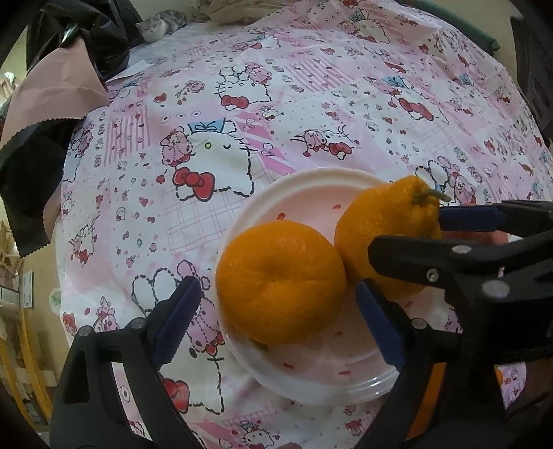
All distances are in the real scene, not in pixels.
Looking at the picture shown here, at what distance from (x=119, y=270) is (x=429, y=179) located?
0.36 m

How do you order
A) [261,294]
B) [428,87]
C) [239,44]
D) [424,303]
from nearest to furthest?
[261,294] → [424,303] → [428,87] → [239,44]

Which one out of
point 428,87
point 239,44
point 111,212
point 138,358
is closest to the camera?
point 138,358

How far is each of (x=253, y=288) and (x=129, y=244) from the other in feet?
0.51

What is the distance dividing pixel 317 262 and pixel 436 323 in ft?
0.42

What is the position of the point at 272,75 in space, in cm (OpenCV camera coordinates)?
(-1.0, -24.4, 29.6)

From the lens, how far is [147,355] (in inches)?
2.08

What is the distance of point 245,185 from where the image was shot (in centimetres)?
20.6

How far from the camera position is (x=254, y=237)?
0.391 feet

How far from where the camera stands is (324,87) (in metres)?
0.28

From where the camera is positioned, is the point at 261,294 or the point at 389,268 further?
the point at 261,294

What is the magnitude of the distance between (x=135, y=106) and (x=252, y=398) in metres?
0.43

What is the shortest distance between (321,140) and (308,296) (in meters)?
0.18

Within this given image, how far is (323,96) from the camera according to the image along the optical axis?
0.883 feet

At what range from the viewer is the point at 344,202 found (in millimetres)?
194

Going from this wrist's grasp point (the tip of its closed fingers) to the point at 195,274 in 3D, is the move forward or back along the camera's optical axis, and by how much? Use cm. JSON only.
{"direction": "forward", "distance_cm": 3.9}

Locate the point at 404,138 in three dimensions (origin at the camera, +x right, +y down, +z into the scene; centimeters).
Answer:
(16.6, -10.9, 23.0)

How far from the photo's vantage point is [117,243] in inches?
7.00

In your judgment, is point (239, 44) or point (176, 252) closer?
point (176, 252)

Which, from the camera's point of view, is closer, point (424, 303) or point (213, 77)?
point (424, 303)

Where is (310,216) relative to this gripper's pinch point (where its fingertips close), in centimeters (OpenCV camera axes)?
(3.0, -4.0, 6.2)

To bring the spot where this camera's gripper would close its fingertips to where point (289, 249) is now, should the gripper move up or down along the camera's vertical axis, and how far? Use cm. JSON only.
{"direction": "up", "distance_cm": 2.0}

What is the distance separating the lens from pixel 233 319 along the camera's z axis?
0.11m

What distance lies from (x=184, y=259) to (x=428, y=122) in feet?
1.18

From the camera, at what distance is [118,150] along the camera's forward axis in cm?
23.3

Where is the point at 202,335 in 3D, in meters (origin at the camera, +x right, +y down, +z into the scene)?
(-0.061, 0.092, 0.146)

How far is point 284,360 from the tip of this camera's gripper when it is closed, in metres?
0.07
